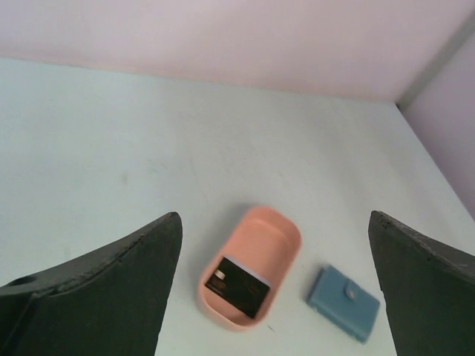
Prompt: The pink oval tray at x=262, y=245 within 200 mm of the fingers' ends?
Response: no

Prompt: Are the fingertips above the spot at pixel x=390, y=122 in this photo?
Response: no

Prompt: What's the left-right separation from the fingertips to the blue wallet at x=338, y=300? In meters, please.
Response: 0.096 m right

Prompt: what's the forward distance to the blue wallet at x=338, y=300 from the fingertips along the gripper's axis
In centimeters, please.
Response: approximately 8.9 cm

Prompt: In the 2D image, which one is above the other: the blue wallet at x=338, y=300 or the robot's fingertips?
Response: the robot's fingertips

